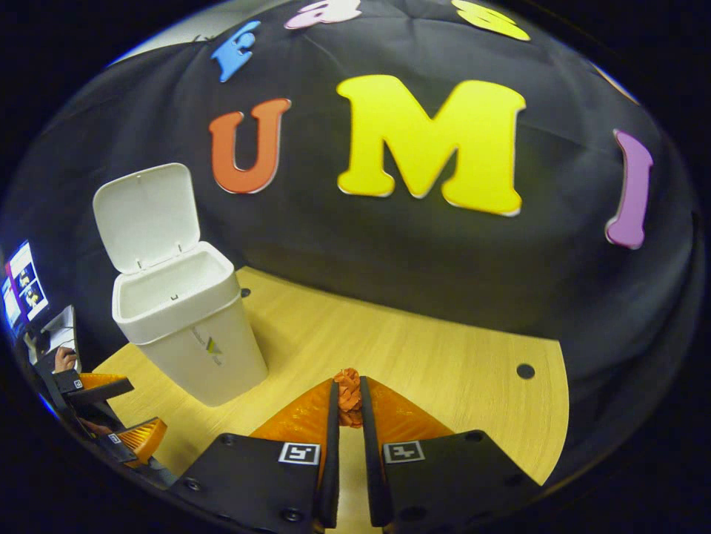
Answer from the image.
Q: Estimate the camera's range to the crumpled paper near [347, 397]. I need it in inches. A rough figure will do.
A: 5 in
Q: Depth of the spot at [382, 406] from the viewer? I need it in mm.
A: 101 mm
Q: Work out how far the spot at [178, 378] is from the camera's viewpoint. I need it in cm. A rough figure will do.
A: 24 cm
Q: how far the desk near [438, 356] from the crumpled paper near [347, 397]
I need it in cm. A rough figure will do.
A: 42 cm
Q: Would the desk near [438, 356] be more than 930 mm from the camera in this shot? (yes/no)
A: No
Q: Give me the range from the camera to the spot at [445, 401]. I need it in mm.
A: 355 mm
